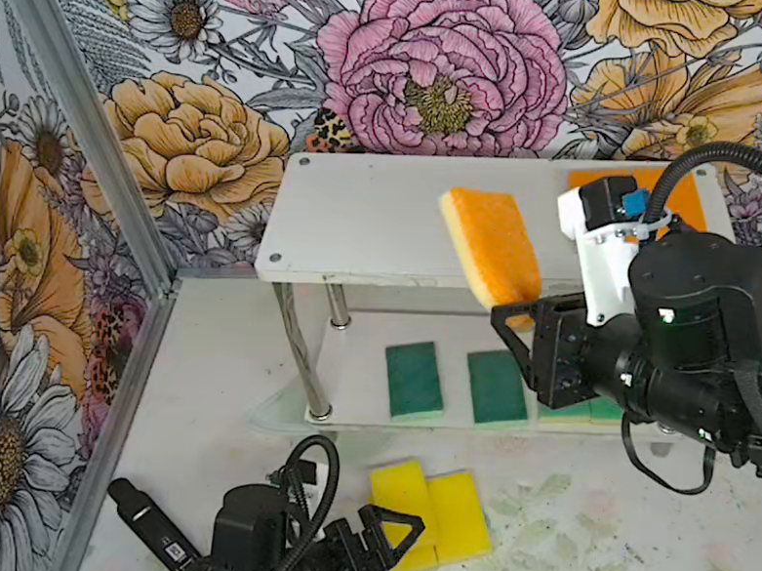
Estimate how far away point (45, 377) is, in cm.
95.9
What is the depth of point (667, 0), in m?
0.95
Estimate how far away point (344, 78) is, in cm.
102.2
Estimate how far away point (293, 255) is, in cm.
77.4
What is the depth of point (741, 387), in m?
0.40
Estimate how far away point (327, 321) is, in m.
1.08
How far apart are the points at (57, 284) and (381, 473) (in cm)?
50.4
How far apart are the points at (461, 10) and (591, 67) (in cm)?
19.2
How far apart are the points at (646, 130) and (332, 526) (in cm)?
72.0
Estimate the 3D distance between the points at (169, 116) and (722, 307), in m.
0.96
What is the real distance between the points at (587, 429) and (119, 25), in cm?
80.4
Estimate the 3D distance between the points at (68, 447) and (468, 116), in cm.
72.0
